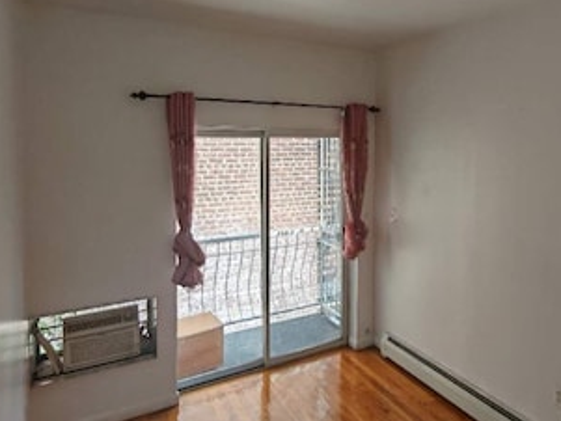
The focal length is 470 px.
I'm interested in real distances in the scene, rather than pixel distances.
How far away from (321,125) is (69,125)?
168 centimetres

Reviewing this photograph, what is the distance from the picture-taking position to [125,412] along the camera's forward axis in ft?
11.6

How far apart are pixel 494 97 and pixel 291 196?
185 centimetres

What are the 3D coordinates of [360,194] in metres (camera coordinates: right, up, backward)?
(0.69, 0.14, -3.87)

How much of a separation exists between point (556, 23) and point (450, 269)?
1.75 meters

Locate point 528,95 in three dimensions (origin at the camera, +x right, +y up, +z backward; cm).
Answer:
(140, 64, -237)

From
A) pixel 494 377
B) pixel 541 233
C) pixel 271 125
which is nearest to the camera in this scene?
pixel 541 233

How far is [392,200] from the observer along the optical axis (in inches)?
149

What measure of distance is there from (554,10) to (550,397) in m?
2.10

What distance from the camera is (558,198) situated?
7.41 ft

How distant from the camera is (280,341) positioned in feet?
13.8

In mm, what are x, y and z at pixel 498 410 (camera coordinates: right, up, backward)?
(1320, -1191, -2753)

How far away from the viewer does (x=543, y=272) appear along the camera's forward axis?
240 centimetres

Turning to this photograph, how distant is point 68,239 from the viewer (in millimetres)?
3256

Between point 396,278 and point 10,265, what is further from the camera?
point 396,278

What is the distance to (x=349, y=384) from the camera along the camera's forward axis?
3576 millimetres

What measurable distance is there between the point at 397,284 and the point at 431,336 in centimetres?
53

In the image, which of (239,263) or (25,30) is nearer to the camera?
(25,30)

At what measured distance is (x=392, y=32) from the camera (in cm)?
315

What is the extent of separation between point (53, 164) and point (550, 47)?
2948mm

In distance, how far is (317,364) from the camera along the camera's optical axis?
13.0 ft

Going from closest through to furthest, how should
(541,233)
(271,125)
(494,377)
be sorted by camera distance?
(541,233)
(494,377)
(271,125)
